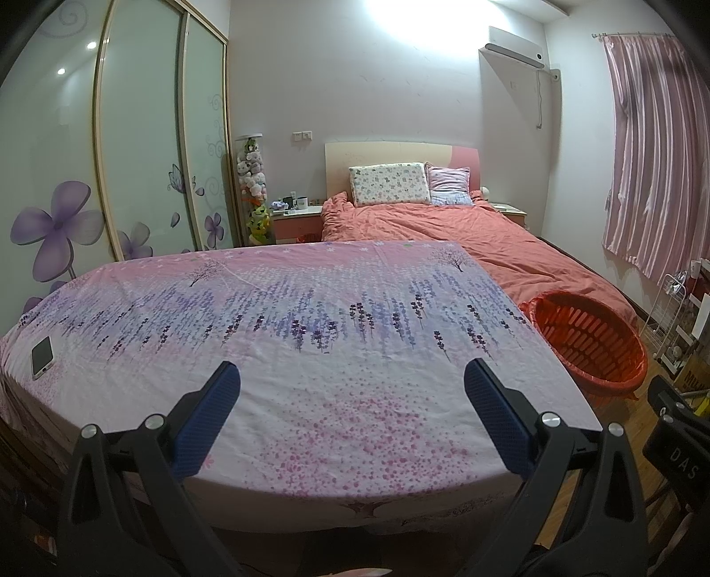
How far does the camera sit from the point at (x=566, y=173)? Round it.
2.10 m

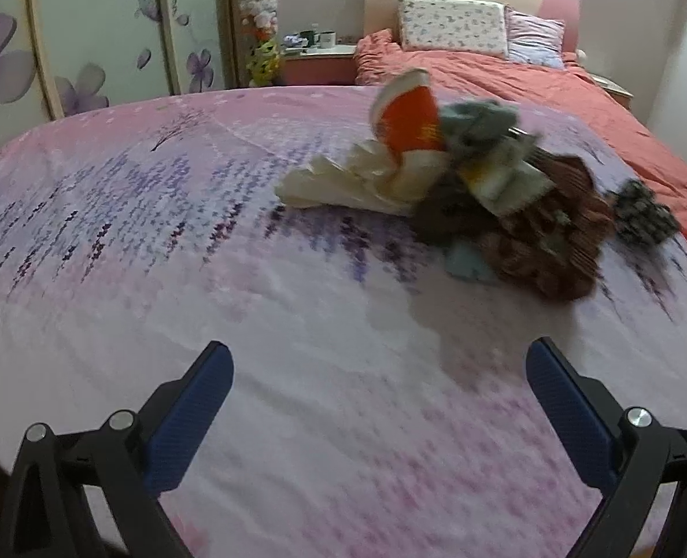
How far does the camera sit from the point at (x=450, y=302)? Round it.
0.22 m

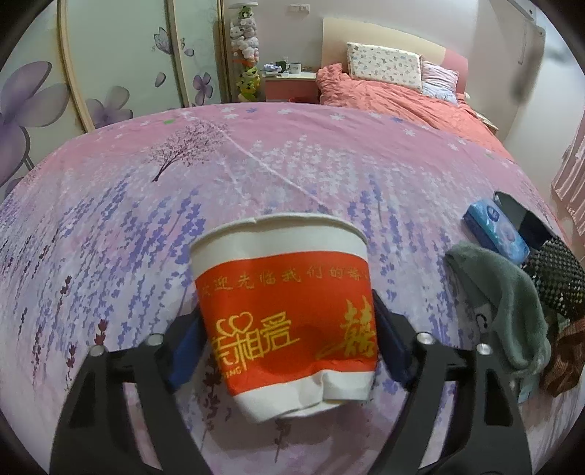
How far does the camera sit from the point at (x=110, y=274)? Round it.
0.13 m

